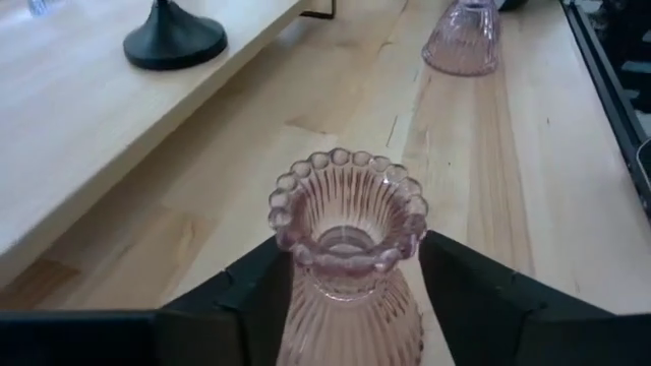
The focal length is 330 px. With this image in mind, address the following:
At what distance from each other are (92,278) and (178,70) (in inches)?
5.24

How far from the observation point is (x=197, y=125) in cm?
24.9

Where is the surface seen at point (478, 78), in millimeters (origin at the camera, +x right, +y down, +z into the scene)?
(134, -95, 293)

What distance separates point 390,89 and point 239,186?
15.5 cm

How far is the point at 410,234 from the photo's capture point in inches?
3.59

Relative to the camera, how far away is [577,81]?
0.289 metres

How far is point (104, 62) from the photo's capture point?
221 mm

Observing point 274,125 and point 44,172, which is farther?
point 274,125

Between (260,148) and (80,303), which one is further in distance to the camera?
(260,148)

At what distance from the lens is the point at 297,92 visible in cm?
28.0

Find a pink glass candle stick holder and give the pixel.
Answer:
[346,253]

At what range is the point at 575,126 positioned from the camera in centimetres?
24.9

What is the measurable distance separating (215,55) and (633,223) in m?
0.280

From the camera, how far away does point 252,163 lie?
223 millimetres

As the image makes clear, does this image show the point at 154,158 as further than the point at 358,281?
Yes

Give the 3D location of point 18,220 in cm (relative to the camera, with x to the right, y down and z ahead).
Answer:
(-12.9, 1.5, 13.5)

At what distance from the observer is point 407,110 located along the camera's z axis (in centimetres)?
26.2

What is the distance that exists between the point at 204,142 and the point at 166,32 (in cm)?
7.7
